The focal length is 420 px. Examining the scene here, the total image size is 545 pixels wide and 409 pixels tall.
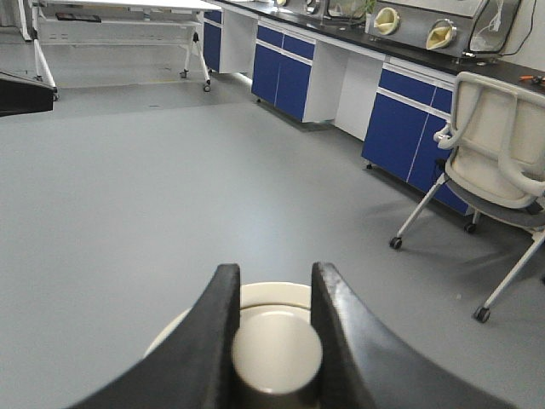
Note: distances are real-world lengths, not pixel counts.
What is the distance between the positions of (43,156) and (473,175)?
2.23 meters

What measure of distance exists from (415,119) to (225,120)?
60.56 inches

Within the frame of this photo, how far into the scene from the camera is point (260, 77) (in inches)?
142.04

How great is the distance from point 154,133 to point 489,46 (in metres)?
2.14

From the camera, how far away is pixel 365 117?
312.6 centimetres

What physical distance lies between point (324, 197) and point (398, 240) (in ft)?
1.75

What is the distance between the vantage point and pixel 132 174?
2364 millimetres

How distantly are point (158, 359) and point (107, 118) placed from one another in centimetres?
326.5

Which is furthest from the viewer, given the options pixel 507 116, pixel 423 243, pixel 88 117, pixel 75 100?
pixel 75 100

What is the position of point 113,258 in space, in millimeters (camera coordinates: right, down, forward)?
(-631, 281, 1699)

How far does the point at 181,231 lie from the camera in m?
1.92

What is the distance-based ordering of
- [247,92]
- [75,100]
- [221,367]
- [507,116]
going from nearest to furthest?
[221,367], [507,116], [75,100], [247,92]

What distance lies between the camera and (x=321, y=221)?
215.2 cm

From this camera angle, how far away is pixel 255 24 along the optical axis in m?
4.13

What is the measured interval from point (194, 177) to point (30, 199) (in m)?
0.81

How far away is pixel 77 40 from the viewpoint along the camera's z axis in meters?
3.27

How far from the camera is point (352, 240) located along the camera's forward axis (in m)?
2.03

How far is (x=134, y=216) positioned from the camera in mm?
1980

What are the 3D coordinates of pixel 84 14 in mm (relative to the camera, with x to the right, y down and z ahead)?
(-1389, -1299, 3178)

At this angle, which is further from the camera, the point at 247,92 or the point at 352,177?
the point at 247,92

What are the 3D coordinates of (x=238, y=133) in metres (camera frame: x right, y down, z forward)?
(-0.239, -0.413, 3.131)

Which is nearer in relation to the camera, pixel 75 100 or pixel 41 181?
pixel 41 181

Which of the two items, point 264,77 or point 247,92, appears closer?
point 264,77
